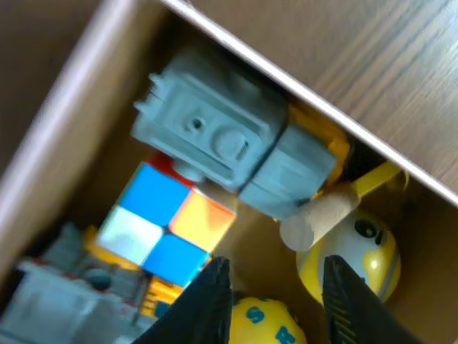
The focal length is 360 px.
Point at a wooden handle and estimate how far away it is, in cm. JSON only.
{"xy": [325, 211], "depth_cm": 14.9}
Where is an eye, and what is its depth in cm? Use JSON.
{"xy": [364, 228], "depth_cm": 19.3}
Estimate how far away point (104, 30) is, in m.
0.103
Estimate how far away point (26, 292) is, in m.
0.161
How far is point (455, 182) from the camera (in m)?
0.238
